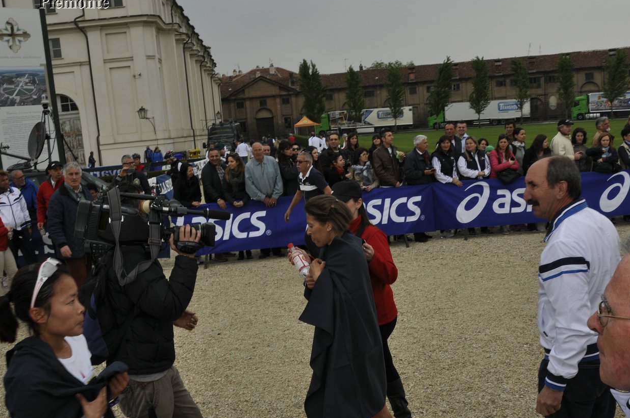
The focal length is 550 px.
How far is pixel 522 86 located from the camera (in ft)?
239

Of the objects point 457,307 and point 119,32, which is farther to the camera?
point 119,32

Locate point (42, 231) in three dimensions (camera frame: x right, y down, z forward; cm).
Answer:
(-477, 40, 990)

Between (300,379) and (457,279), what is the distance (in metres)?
3.96

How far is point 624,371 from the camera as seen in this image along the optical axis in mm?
1388

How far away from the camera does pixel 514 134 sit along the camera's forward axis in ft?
44.1

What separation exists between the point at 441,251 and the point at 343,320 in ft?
24.5

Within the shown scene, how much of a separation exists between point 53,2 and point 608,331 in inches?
850

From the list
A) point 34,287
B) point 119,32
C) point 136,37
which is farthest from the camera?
point 119,32

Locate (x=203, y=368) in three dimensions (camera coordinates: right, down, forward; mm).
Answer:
(-1220, 1761, 6062)

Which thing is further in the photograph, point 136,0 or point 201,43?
point 136,0

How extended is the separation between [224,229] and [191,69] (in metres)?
4.30

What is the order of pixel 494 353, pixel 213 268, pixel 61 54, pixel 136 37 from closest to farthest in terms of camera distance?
pixel 494 353 < pixel 213 268 < pixel 136 37 < pixel 61 54

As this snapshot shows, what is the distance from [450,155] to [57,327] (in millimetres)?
10526

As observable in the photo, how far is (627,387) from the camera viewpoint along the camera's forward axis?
4.59 ft

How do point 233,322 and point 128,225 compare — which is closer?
point 128,225

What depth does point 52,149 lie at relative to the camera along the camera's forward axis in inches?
711

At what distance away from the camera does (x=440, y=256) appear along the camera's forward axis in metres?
10.2

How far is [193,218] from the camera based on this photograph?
11.0 m

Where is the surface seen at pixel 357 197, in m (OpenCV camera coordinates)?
(0.33, -0.09, 4.27)

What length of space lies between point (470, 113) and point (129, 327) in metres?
73.9

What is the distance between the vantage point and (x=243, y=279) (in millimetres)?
9870

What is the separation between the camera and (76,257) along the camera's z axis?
8.33 meters
